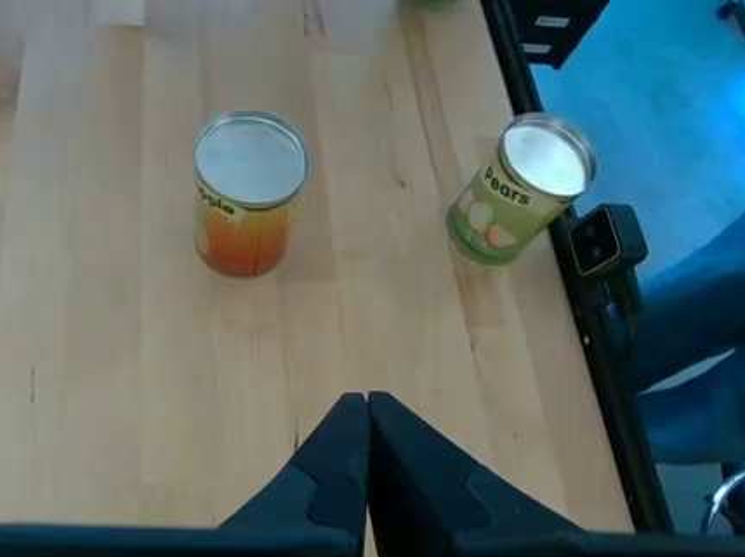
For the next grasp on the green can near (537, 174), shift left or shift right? right
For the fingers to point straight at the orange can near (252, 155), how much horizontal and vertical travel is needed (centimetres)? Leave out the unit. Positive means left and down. (+4.4, -3.2)
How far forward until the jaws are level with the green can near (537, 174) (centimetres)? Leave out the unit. 27.7
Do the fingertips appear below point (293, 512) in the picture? no
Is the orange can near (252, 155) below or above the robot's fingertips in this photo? above
